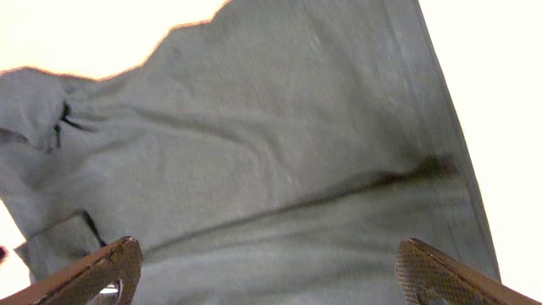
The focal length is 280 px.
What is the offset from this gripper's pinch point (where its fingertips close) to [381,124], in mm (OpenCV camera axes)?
(87, -56, 116)

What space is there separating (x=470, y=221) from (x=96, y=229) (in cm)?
43.3

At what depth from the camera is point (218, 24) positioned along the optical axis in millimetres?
253

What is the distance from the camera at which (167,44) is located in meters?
0.280

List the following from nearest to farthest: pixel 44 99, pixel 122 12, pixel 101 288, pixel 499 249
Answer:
pixel 101 288 → pixel 499 249 → pixel 122 12 → pixel 44 99

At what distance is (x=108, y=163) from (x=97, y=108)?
0.071 meters

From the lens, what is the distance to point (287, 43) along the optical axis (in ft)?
0.755

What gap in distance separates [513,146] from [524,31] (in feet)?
0.237

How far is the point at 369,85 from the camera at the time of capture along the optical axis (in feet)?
0.688

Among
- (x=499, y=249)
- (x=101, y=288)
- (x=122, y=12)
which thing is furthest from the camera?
(x=122, y=12)

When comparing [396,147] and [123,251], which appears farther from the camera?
[396,147]

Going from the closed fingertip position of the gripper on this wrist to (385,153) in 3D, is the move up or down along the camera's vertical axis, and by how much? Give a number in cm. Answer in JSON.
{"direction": "up", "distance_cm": 3.3}

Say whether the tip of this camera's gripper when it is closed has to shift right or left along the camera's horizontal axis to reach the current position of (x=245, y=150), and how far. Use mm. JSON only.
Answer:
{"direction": "left", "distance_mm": 22}

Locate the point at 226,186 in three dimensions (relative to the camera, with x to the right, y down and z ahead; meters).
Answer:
(-0.043, 0.036, 0.280)

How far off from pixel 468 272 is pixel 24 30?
52.6cm

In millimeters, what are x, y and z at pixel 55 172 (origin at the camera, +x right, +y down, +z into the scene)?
(-312, 31, 398)

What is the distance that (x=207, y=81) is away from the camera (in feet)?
0.880

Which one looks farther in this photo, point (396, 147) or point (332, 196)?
point (332, 196)

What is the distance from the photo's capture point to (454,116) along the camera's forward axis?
7.52 inches

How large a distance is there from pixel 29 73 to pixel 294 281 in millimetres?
432

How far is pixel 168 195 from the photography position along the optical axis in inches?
12.38

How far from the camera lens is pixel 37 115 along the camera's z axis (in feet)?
1.227

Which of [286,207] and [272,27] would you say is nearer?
[272,27]

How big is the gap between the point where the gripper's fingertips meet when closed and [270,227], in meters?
0.176

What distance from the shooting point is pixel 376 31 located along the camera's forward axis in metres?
0.202

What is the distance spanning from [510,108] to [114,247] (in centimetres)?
23.3

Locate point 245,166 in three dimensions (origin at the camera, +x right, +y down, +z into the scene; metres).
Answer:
(-0.023, 0.015, 0.267)
